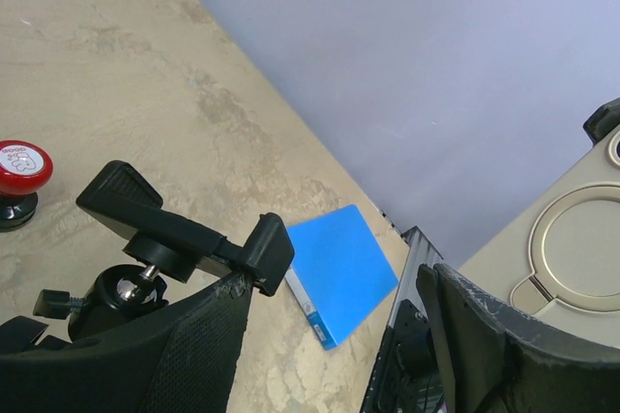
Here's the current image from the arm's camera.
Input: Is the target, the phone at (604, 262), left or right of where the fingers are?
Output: Right.
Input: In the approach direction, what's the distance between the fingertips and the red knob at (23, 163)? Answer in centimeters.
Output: 10.8 centimetres.
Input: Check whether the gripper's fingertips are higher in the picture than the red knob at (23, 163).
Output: No.
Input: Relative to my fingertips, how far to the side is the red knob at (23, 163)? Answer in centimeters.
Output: Left: 22.2 centimetres.
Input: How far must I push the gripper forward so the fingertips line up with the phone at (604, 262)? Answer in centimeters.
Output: 0.7 centimetres.
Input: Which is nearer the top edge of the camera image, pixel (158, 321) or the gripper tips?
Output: The gripper tips.
